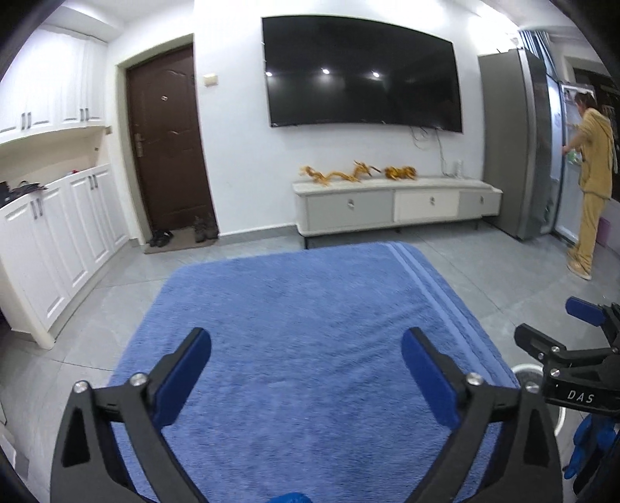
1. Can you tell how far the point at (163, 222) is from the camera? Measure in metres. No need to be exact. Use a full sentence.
The distance from the camera to the point at (163, 222) is 2.2 metres.
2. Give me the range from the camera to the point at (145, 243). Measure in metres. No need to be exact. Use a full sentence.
The distance from the camera to the point at (145, 243) is 2.0 metres.
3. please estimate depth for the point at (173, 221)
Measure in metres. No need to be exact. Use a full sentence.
The camera sees the point at (173, 221) at a depth of 2.2 metres.
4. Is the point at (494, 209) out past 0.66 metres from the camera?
yes
